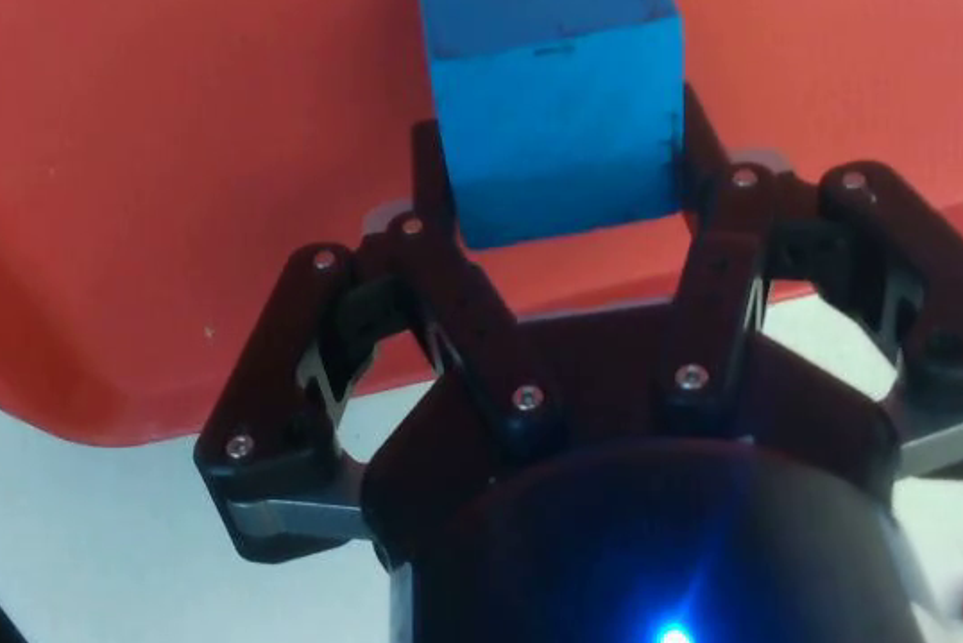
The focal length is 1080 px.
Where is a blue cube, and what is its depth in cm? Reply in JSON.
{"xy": [546, 68], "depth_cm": 19.5}
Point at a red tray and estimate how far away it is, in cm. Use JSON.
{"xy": [99, 117], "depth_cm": 30.0}
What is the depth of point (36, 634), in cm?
46.4
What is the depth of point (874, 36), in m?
0.278
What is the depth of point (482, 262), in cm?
32.6
